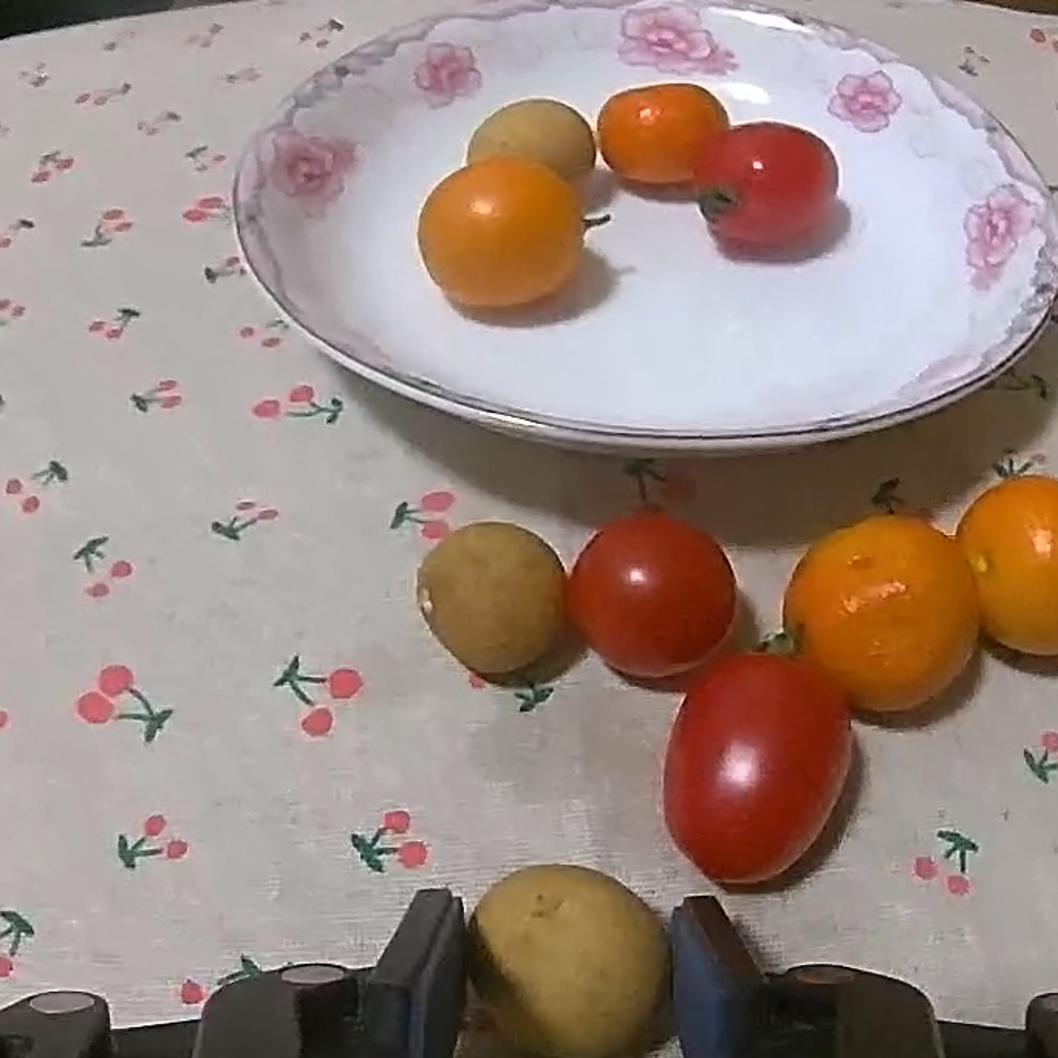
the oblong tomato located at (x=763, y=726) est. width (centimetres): 3
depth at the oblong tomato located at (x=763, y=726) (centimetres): 18
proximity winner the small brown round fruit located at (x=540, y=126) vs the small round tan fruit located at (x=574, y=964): small round tan fruit
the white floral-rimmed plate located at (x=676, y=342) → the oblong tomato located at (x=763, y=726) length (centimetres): 11
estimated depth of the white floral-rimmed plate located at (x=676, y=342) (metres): 0.25
